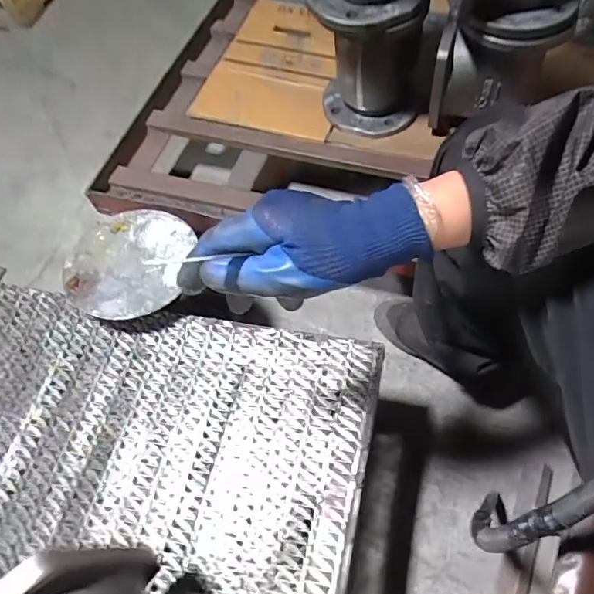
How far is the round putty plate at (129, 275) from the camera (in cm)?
60.3
